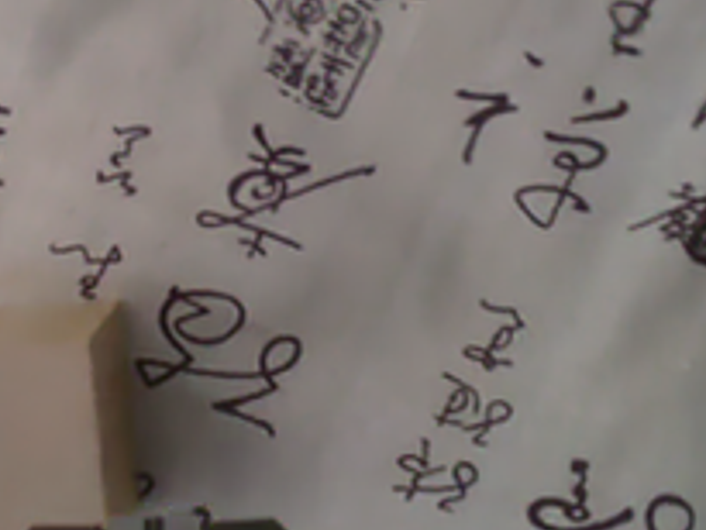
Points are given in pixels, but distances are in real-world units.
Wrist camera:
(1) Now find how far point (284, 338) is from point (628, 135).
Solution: 0.098 metres
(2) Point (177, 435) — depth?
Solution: 0.394 metres
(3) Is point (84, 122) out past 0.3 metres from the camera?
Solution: Yes
